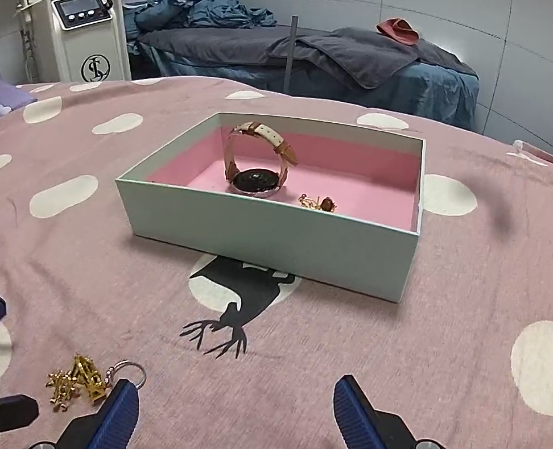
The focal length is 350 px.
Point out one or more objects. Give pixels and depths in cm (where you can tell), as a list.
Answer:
- mint-green box (267, 240): 20.4 cm
- split ring (131, 371)
- bedspread (495, 362): 15.0 cm
- wristwatch (259, 166)

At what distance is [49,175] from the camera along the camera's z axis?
318 millimetres

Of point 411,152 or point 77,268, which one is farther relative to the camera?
point 411,152

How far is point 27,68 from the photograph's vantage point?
1165mm

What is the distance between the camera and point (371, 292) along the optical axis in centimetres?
19.3

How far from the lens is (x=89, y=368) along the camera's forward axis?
0.487 feet

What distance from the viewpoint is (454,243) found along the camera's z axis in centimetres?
23.5

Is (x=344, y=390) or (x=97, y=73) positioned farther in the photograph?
(x=97, y=73)

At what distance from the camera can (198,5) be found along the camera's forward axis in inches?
63.48

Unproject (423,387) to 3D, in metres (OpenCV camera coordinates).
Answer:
(0.073, 0.074, 0.143)

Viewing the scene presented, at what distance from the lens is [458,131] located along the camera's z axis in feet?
1.432

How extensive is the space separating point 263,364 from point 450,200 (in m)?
0.221

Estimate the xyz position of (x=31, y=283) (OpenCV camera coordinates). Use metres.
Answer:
(-0.166, 0.034, 0.194)

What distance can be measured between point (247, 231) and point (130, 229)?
0.103 m

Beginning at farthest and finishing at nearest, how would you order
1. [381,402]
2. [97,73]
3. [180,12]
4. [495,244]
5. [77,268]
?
[180,12], [97,73], [495,244], [77,268], [381,402]

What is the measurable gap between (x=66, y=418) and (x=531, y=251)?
327mm

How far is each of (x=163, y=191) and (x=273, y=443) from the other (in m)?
0.160

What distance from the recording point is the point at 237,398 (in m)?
0.142
